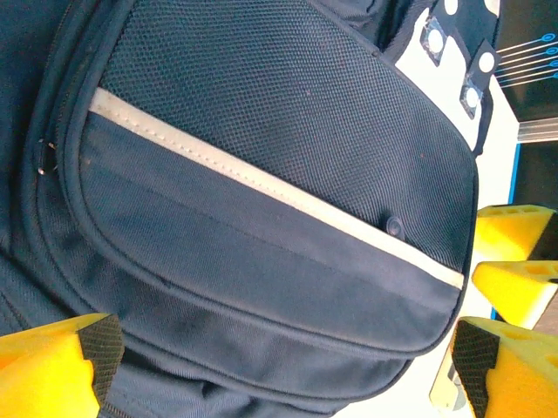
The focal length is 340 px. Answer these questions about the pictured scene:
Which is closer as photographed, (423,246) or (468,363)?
(468,363)

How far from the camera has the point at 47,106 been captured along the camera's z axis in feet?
0.496

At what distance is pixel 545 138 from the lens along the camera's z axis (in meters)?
0.769

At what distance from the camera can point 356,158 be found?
0.602 ft

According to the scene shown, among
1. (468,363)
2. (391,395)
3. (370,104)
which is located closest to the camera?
(468,363)

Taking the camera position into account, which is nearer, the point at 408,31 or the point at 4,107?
the point at 4,107

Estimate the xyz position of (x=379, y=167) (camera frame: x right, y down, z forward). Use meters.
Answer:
(0.057, -0.023, 0.191)

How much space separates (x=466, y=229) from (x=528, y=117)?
2.422 ft

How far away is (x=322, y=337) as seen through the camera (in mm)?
173

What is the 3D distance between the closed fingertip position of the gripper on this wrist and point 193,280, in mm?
67

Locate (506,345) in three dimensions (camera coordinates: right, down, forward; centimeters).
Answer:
(4.9, 2.9, 7.2)

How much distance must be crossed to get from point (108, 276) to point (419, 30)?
23.2cm

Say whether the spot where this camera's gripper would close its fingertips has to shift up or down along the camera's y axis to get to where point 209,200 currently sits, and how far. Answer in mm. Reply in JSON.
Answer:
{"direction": "up", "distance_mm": 38}

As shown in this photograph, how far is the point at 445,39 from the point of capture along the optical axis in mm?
234

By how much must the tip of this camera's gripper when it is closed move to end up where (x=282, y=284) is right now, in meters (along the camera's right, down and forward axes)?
(0.001, 0.003, 0.072)

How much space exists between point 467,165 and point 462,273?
73 mm

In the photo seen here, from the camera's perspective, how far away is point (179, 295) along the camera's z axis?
14.8 cm

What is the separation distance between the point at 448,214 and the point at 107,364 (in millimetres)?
206

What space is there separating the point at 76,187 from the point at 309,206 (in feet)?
0.331

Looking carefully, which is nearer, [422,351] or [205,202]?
[205,202]

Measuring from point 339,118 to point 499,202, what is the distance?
0.667 m

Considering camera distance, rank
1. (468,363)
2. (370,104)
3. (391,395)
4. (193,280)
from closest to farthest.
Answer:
(468,363), (193,280), (370,104), (391,395)

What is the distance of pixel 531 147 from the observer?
2.620 feet

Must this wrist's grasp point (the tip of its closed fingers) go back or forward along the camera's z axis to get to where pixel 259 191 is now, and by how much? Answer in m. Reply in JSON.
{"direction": "forward", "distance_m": 0.063}

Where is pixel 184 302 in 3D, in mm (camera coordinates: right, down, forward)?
(-44, 43, 156)

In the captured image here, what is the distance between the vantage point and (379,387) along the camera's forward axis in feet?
0.684

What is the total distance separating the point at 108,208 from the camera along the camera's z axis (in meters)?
0.139
